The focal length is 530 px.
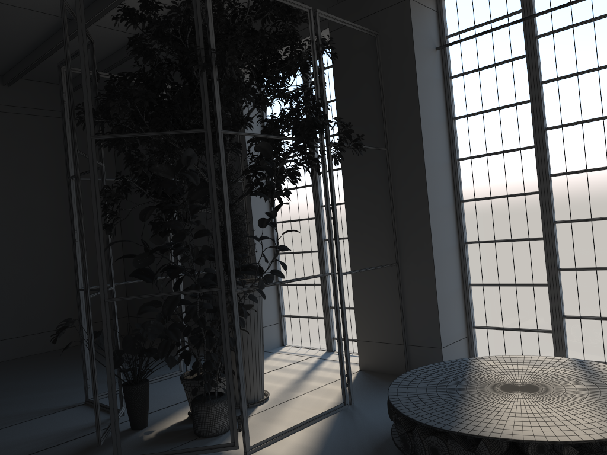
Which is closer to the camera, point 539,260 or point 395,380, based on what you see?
point 395,380

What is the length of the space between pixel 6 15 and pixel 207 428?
5.27m

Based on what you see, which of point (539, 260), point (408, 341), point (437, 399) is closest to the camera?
point (437, 399)

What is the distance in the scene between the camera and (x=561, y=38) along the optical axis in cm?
459

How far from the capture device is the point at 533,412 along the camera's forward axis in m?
2.96

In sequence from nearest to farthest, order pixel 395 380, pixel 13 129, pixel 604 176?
pixel 395 380
pixel 604 176
pixel 13 129

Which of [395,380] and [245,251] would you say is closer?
[395,380]

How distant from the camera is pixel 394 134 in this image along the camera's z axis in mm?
5131

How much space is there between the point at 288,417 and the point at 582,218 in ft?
9.92

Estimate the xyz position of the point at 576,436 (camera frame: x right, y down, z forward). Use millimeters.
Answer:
(1349, 1035, 2597)

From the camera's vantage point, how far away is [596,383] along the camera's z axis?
334 centimetres

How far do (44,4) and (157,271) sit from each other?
11.9ft

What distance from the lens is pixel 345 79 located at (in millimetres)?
5503

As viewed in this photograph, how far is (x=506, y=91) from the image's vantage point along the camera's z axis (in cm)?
493

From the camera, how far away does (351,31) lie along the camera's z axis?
214 inches

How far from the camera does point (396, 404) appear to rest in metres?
3.31

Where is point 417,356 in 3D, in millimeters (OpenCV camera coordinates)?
(1103, 1247, 5082)

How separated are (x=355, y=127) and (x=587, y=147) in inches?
84.6

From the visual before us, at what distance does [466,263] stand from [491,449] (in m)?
2.74

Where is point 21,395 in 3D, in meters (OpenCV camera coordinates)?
(-3.09, 1.84, 5.76)

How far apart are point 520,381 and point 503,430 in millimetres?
881

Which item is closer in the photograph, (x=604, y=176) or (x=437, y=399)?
(x=437, y=399)

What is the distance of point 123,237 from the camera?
929cm
